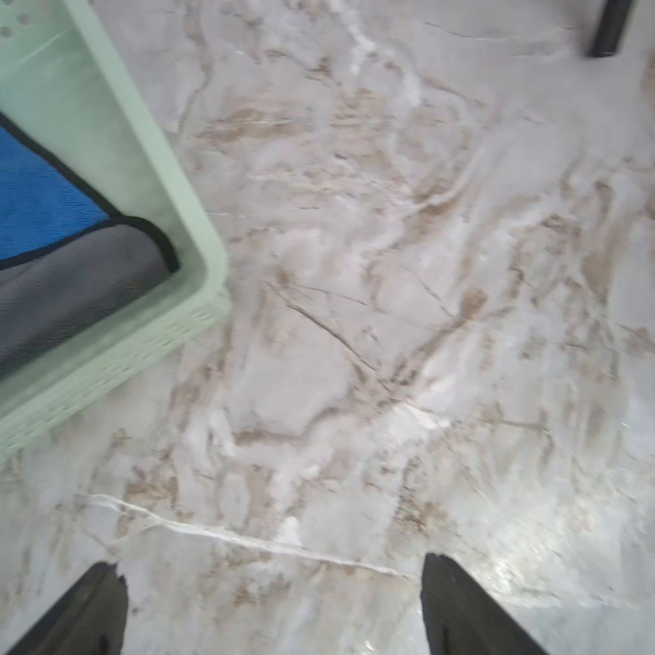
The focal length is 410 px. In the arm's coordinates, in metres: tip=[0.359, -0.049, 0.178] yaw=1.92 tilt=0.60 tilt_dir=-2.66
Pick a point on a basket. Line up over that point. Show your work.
Basket: pixel (7, 27)
Spot straight below the gripper: (299, 464)
Offset right in the picture ≈ -0.186 m
Offset up in the picture ≈ 0.267 m
Picture right, in the arm's axes = (cos(yaw), sin(yaw)) = (cos(1.92), sin(1.92)) = (-0.342, 0.940)
Picture up, in the arm's axes = (-sin(yaw), cos(yaw)) = (-0.940, -0.342)
Move = offset right × picture right + offset up × picture up = -0.186 × (-0.342, 0.940) + 0.267 × (-0.940, -0.342) = (-0.187, -0.266) m
New position = tip + move = (0.359, -0.049) + (-0.187, -0.266) = (0.172, -0.315) m
Length of the move = √((-0.187)² + (-0.266)²) = 0.325 m
Lined up already (within 0.02 m)? 0.325 ≥ 0.02, so no
